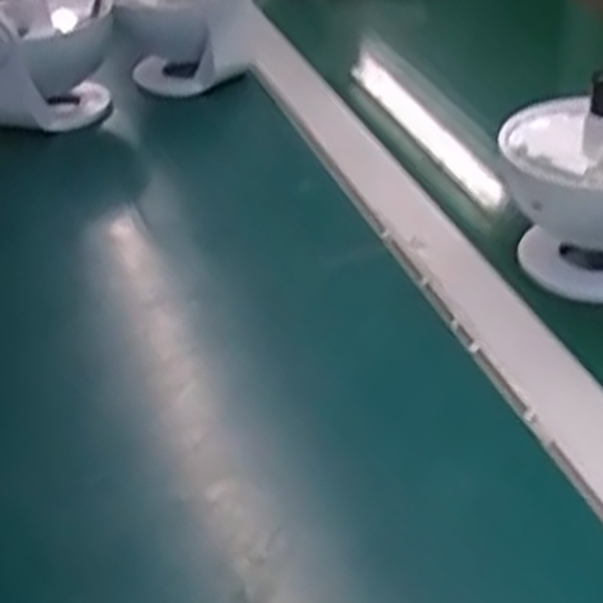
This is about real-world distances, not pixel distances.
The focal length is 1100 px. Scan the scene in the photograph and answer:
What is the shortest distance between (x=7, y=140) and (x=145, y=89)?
0.126 metres

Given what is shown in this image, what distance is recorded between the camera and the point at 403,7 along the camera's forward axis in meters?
1.165

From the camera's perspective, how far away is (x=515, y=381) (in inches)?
21.29

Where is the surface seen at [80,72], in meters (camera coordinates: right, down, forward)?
(-0.162, -0.170, 0.832)

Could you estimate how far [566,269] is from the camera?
621mm

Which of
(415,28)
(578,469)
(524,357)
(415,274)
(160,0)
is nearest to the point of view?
(578,469)

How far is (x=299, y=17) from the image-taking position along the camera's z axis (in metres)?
1.122

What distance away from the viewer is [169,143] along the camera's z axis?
867 mm

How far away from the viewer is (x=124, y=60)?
33.87 inches

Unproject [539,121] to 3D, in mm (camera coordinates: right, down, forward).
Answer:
(135, -103, 618)

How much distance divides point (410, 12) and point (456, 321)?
0.671 meters

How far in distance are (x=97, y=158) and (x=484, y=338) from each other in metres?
0.398

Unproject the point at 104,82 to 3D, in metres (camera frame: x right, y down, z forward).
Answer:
(-0.149, -0.166, 0.852)

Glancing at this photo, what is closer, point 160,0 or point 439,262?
point 439,262

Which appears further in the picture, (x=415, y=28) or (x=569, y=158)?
(x=415, y=28)

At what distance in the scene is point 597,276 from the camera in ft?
1.979

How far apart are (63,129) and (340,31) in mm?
394

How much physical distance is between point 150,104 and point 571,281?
418 millimetres

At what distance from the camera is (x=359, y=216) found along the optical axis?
0.687 m

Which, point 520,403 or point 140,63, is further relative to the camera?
point 140,63

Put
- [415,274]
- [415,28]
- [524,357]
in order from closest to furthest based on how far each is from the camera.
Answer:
[524,357] → [415,274] → [415,28]

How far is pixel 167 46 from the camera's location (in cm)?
86.9

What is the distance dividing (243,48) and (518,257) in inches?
13.51
